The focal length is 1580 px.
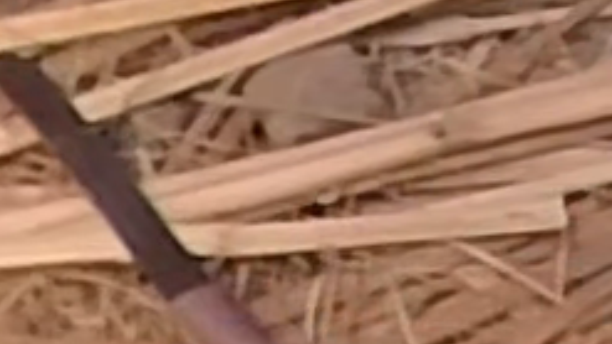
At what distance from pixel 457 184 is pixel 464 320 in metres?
0.098

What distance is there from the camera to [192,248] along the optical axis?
1.043 metres

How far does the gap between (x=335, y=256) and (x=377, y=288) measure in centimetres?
3.5

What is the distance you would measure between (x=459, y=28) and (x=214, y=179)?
0.226m

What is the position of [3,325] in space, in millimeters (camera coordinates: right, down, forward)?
(-191, 98, 1039)

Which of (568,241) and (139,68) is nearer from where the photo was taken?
(568,241)

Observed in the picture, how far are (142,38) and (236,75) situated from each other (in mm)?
93

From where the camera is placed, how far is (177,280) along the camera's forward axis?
102.9 cm

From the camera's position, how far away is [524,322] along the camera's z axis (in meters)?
1.004

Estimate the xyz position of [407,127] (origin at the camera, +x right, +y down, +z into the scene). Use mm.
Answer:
(69, -30, 1073)

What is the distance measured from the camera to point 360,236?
3.421 feet

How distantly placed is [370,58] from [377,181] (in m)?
0.116

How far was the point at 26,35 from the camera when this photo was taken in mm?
1166

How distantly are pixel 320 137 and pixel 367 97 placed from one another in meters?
0.049

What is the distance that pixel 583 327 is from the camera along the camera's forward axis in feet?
3.269

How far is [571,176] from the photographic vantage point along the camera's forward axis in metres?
1.061

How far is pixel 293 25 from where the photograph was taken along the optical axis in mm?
1120

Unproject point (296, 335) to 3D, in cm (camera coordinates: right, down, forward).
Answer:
(-0.6, 10.5, 102.5)

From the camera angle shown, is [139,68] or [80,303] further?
[139,68]

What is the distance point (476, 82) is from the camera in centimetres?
114.0
